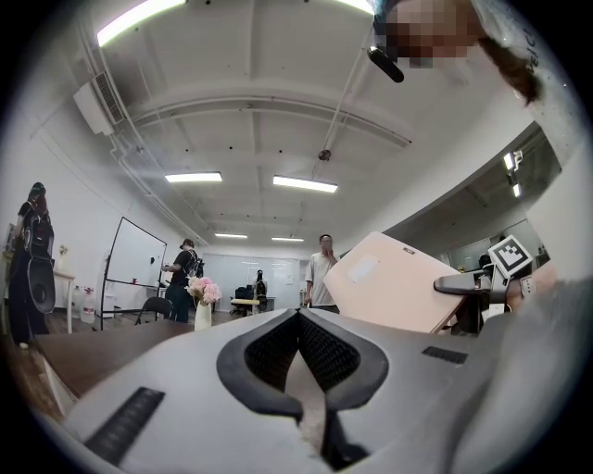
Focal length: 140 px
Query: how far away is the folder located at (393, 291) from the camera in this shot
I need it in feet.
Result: 0.9 ft
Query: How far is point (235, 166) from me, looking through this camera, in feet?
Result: 10.1 ft
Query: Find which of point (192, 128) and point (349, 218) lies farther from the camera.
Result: point (349, 218)
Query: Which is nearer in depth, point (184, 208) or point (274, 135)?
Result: point (274, 135)
